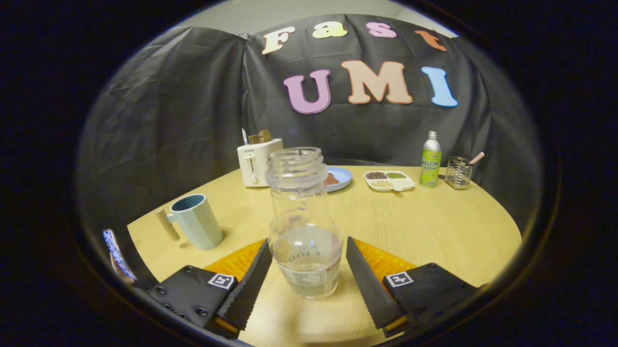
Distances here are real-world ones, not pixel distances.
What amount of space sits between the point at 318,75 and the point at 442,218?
98.6cm

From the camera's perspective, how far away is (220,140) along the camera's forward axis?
0.89 meters

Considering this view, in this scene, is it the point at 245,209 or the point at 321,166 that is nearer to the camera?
the point at 321,166

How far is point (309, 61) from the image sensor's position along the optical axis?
732 millimetres

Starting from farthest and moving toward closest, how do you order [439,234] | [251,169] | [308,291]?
[251,169]
[439,234]
[308,291]

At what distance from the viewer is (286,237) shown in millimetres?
108

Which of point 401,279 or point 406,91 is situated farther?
point 406,91

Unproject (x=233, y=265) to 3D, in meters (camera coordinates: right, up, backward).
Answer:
(-0.057, -0.071, -0.087)

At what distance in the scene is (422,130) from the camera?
2.095 feet

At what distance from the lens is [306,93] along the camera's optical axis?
829 millimetres

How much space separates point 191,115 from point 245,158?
63.7 cm

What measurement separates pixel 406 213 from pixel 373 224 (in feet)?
0.31

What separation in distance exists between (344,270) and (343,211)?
18.4 cm

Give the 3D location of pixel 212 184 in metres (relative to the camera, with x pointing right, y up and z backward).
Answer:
(-0.453, -0.026, -0.613)

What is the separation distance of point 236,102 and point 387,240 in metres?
1.29

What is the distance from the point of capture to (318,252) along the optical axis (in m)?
0.11

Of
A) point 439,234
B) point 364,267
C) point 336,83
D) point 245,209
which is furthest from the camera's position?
point 336,83

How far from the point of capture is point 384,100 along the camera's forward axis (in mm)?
666

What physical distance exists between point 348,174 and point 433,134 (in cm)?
32.3

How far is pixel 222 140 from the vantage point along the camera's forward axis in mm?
906

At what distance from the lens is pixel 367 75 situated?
63.9cm

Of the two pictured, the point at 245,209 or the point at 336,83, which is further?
the point at 336,83

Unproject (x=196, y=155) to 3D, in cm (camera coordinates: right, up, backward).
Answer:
(-68.4, 16.1, -73.9)
